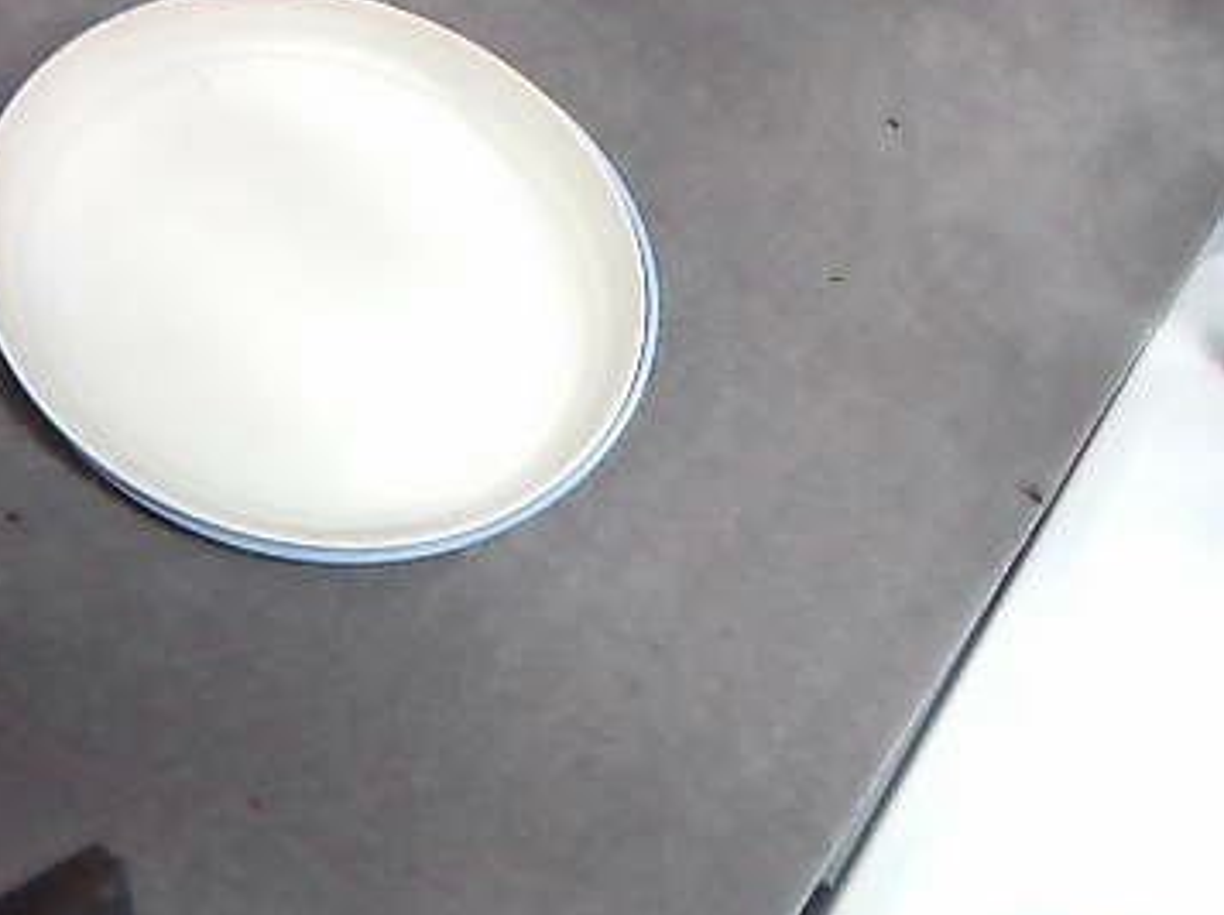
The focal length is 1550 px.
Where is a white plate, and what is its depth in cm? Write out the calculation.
Position in the image: (317, 275)
Endpoints: (26, 85), (594, 463)
Span in pixels = √((594 - 26)² + (463 - 85)²) = 682 px
Physical span ≈ 21.5 cm
Distance = focal length × physical span / span in pixels = 1550 × 21.5 / 682 = 48.9 cm
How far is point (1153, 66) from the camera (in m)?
0.666
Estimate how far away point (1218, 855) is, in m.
0.509
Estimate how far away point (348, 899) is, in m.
0.437
